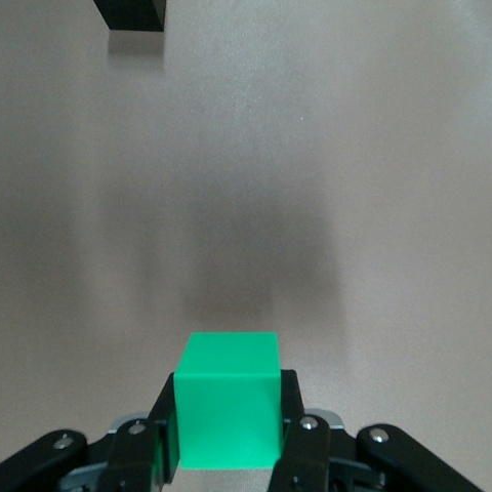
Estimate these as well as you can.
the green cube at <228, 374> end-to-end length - 4.8 centimetres.
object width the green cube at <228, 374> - 3.3 centimetres.
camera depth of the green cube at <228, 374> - 12.6 centimetres.
